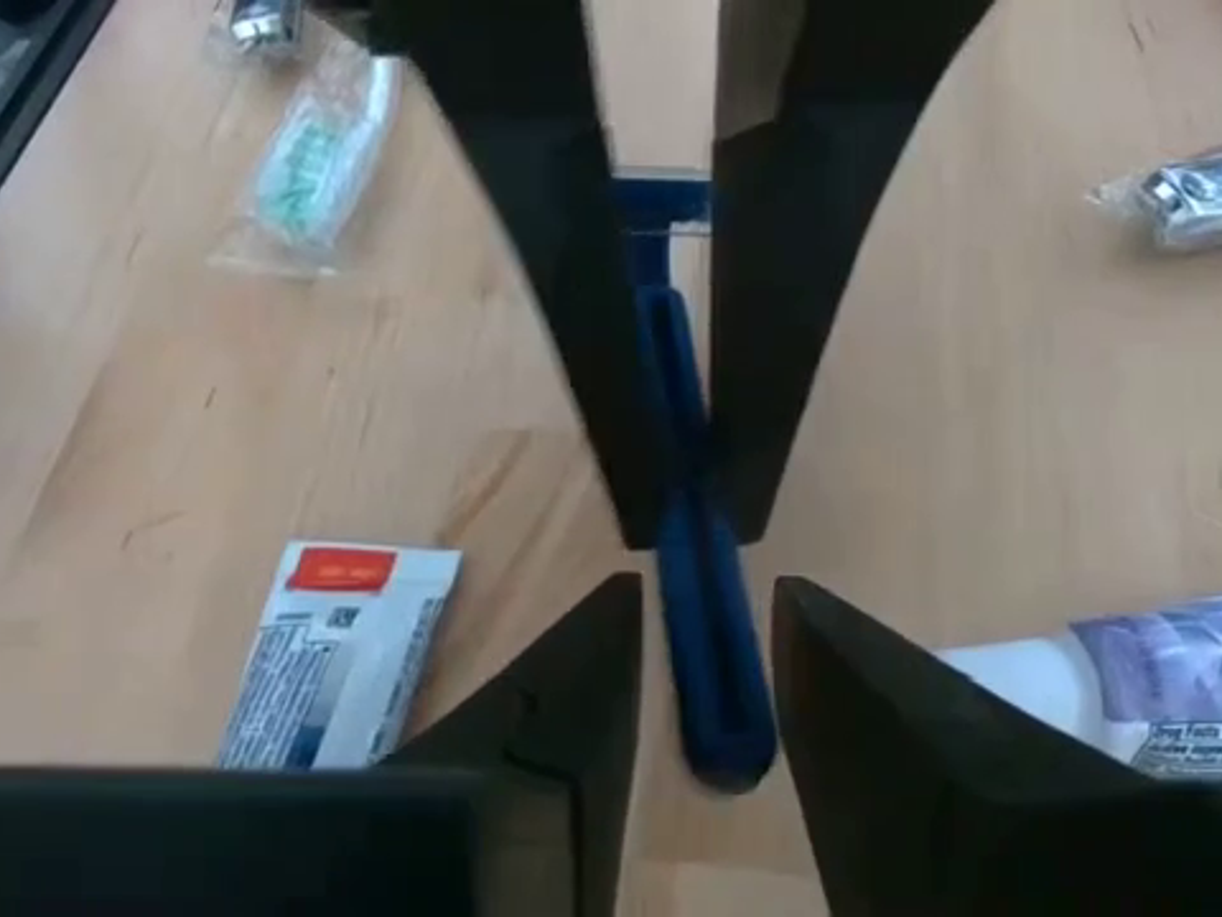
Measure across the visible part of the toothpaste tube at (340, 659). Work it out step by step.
Actual size ~ 3.1 cm
Edge pixels: (259, 633), (417, 684)
Size in pixels = sqrt((417 - 259)**2 + (684 - 633)**2) = 166 px
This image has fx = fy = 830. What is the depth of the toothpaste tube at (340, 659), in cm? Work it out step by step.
Depth = focal length * actual size / size in pixels = 830 * 3.1 / 166 = 15.5 cm
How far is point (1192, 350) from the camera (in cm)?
16.7
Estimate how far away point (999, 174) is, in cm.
19.3
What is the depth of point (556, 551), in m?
0.160
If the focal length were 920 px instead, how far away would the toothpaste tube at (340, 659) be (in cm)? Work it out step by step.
Depth = focal length * actual size / size in pixels = 920 * 3.1 / 166 = 17.2 cm
